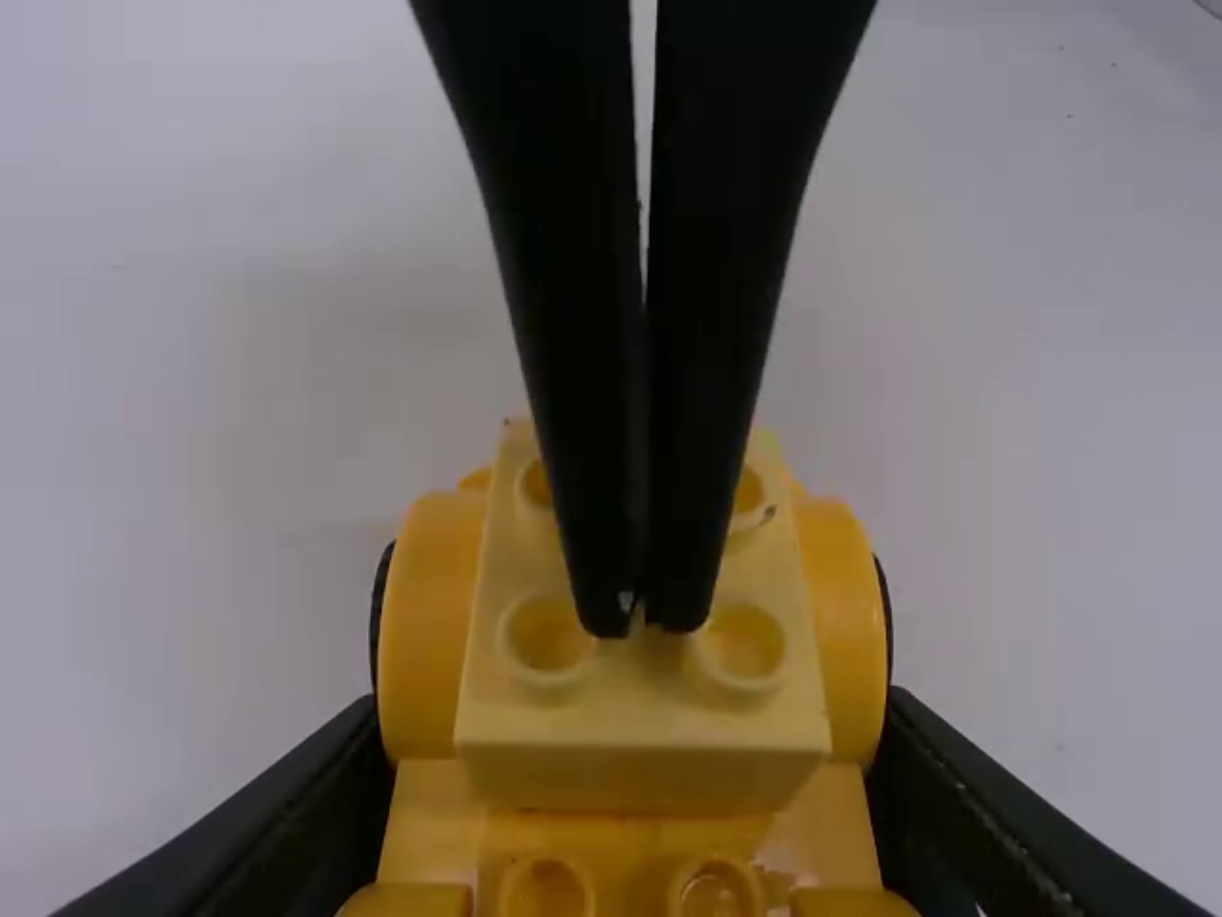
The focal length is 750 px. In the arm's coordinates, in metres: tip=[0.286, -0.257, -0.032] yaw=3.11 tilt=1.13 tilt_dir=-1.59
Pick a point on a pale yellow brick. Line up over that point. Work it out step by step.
Pale yellow brick: at (638, 719)
Where the gripper would land: (631, 736)
Gap right in the picture ≈ 0.001 m
Gap up in the picture ≈ -0.011 m (measured in the arm's xy plane; from this camera angle, the point appears above the landing spot)
Picture right, in the arm's axes = (cos(yaw), sin(yaw)) = (cos(3.11), sin(3.11)) = (-1.000, 0.032)
Picture up, in the arm's axes = (-sin(yaw), cos(yaw)) = (-0.032, -1.000)
Move = gap right × picture right + gap up × picture up = 0.001 × (-1.000, 0.032) + (-0.011) × (-0.032, -1.000) = (-0.001, 0.011) m
Target = tip + move = (0.286, -0.257) + (-0.001, 0.011) = (0.285, -0.246) m
Length of the move = √((-0.001)² + 0.011²) = 0.011 m
Lined up before moving (within 0.02 m)? 0.011 < 0.02, so yes
